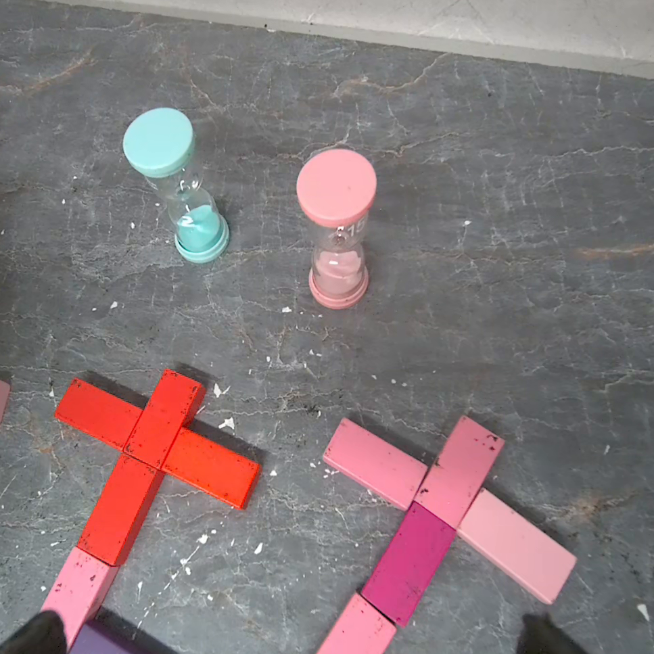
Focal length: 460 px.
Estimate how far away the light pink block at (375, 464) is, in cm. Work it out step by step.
Physical size ≈ 5.9 cm
Endpoints: (331, 438), (416, 488)
Size in the image = √((416 - 331)² + (488 - 438)²) = 99 px
Depth = focal length · physical size / size in the image = 460 · 5.9 / 99 = 27.4 cm
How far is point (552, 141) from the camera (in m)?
0.36
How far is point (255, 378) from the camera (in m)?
0.33
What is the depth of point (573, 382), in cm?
29.9
